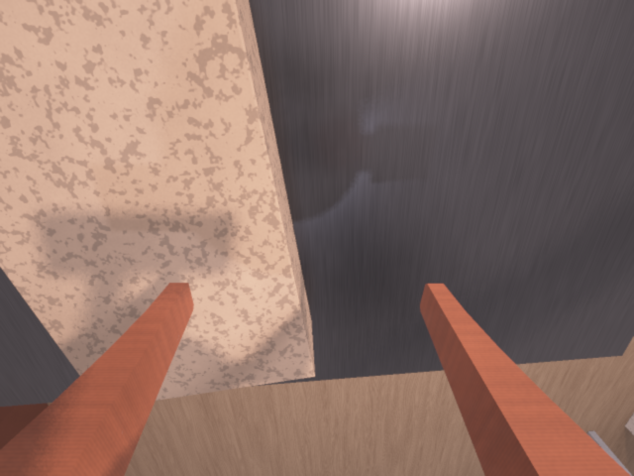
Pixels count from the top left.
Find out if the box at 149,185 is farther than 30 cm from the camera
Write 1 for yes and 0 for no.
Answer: 0
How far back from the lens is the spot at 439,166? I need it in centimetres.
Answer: approximately 18.2 cm
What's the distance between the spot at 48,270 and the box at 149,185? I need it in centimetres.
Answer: approximately 6.7 cm
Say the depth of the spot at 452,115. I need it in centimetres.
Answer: approximately 17.0 cm
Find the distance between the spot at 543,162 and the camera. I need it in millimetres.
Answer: approximately 185 mm
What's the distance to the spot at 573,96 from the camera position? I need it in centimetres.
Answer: approximately 16.9 cm
